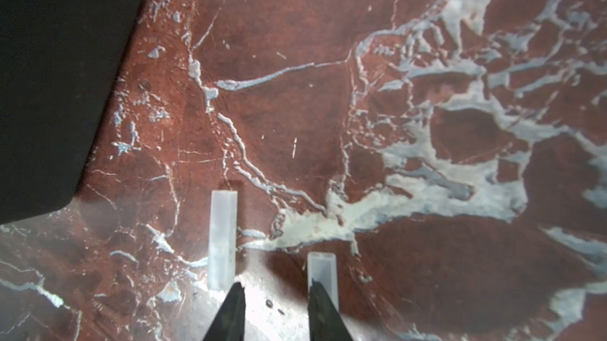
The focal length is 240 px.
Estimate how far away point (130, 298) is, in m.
0.131
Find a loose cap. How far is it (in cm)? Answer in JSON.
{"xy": [222, 240], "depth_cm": 10.8}
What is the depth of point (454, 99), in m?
0.093
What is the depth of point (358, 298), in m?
0.103
